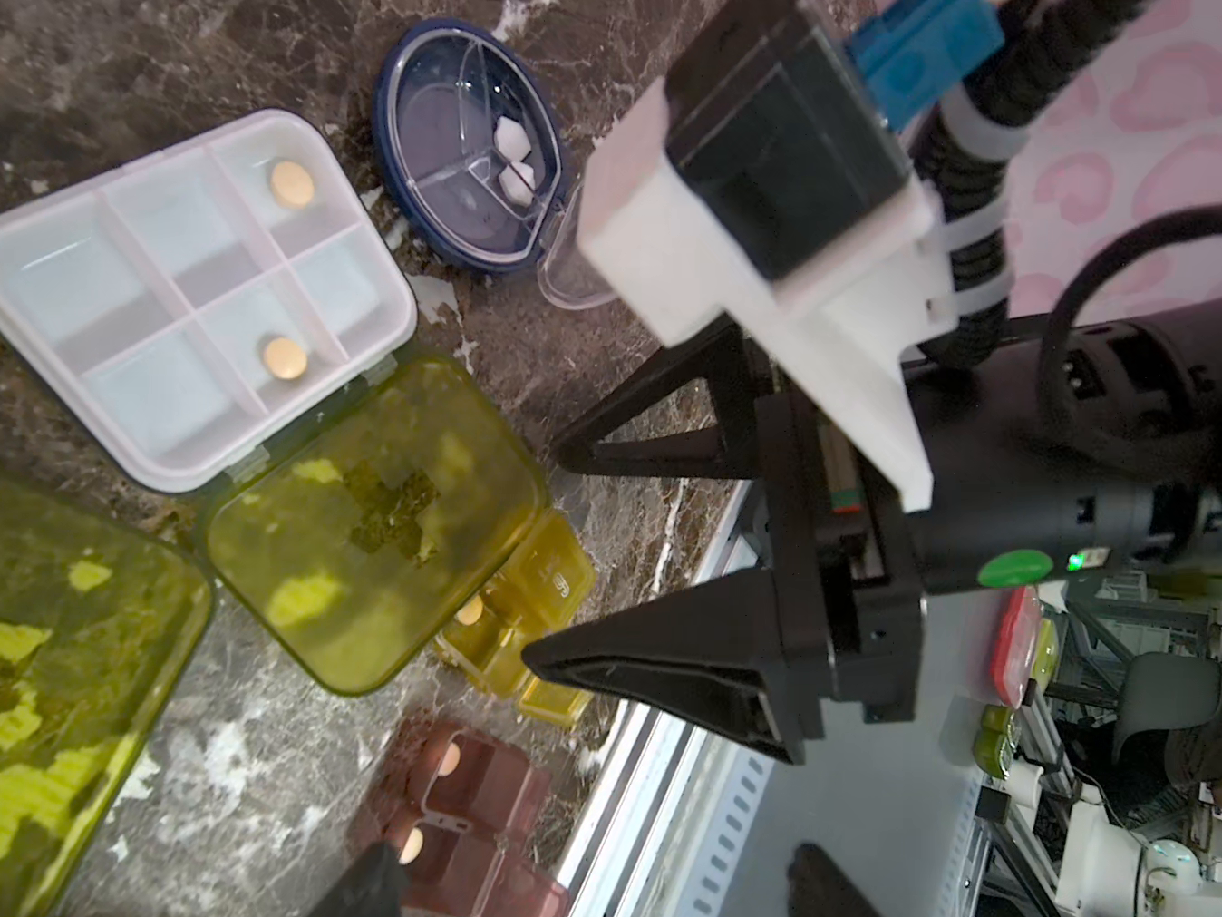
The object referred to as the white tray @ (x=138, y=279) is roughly 9.3 centimeters long.
